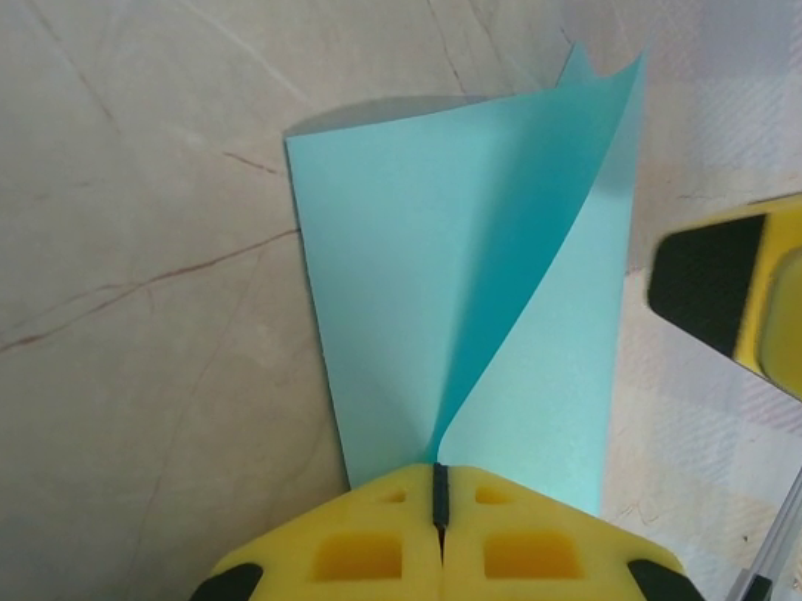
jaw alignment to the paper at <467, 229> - right 4 mm and up 38 mm
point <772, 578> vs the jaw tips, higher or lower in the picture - lower
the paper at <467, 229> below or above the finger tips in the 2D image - above
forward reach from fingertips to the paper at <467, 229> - 20 mm
